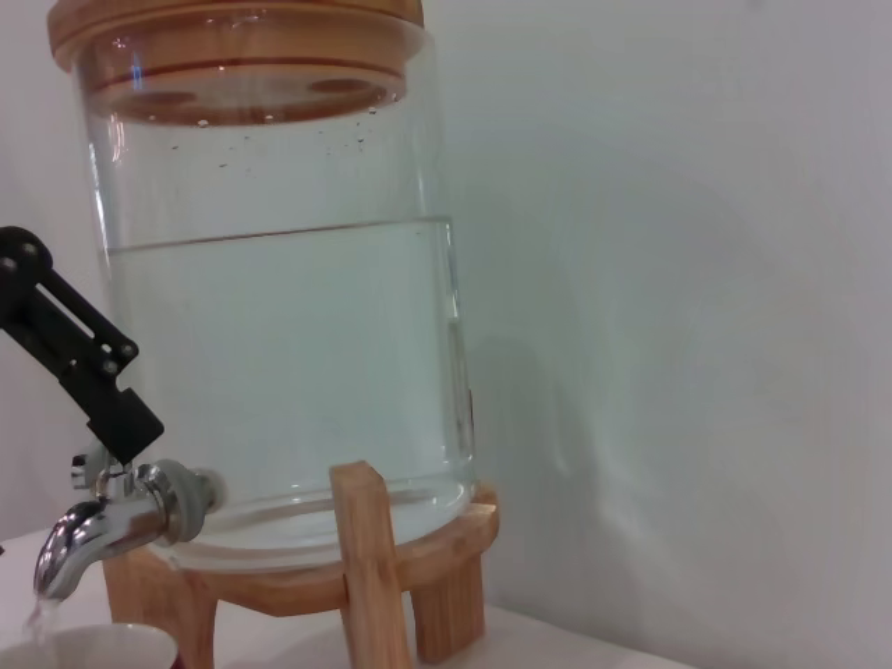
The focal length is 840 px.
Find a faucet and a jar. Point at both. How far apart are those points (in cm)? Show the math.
Faucet: pixel (159, 502), depth ≈ 32.0 cm
Jar: pixel (273, 219), depth ≈ 31.5 cm
Gap in the image plane ≈ 11.5 cm
Depth gap = 32.0 - 31.5 = 0.5 cm
Distance = √(gap in the image plane² + depth gap²) = √(11.5² + 0.5²) = 11.5 cm
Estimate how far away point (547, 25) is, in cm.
43.0
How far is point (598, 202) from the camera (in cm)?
42.7
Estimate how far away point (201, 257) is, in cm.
31.5
